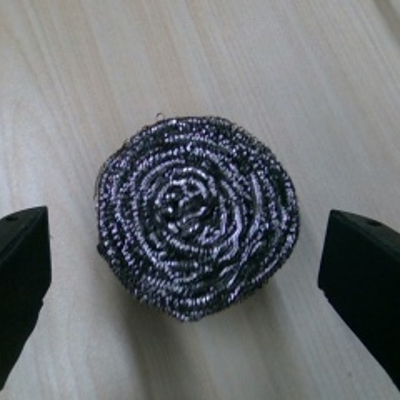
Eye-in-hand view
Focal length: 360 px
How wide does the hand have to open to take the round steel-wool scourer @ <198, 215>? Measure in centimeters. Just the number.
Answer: 5.4
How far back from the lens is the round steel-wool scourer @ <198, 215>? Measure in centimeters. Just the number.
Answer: 9.5
